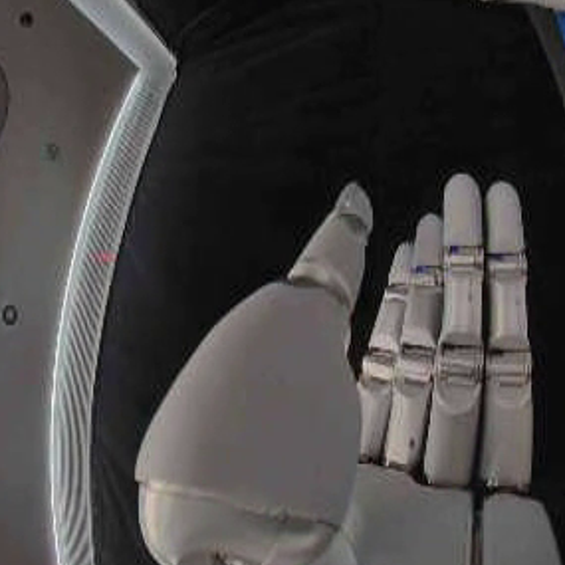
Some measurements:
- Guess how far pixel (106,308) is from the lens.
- approximately 1.23m
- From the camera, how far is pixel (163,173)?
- approximately 1.28m
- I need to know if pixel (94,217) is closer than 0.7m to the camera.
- no
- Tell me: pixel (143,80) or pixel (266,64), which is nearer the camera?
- pixel (266,64)
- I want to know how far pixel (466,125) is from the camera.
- approximately 0.57m
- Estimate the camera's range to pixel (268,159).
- approximately 0.90m
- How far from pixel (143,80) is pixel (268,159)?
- approximately 1.27m
